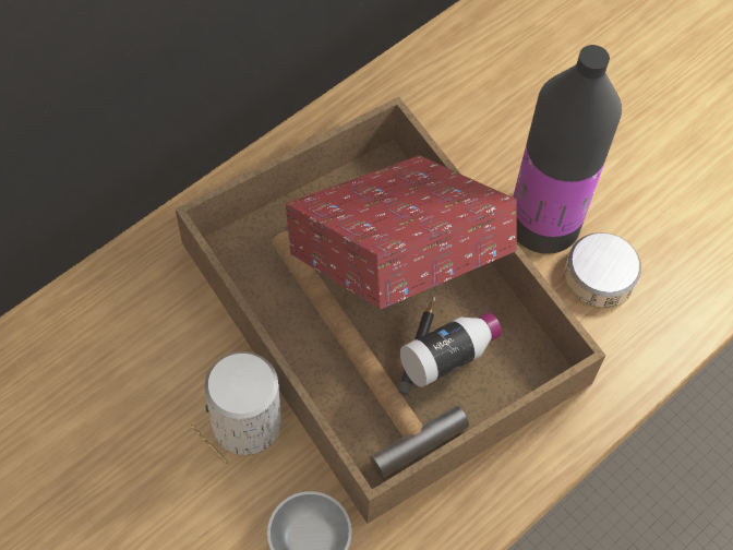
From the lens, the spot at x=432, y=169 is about 1.37 m away.
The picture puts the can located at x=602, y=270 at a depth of 1.40 m.
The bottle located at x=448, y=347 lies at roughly 1.30 m from the camera.
